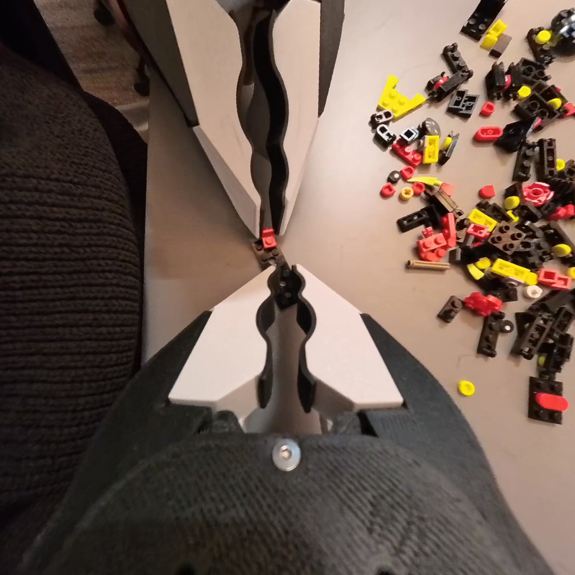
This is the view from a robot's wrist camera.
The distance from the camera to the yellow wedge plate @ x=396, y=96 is 170 mm.
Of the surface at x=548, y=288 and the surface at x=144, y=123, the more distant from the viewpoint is the surface at x=144, y=123.
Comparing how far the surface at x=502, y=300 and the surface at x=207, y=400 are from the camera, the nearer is the surface at x=207, y=400.
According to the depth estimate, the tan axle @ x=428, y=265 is 152 mm from the camera.
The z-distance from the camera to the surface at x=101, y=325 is 121 mm.
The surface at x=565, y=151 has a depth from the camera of 164 mm.
